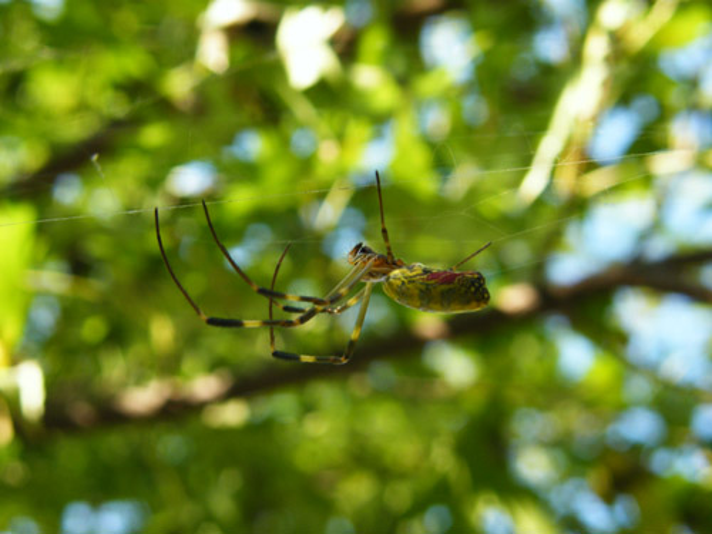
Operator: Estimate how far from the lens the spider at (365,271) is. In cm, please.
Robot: 20.1 centimeters
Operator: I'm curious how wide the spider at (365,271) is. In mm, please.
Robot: 32 millimeters
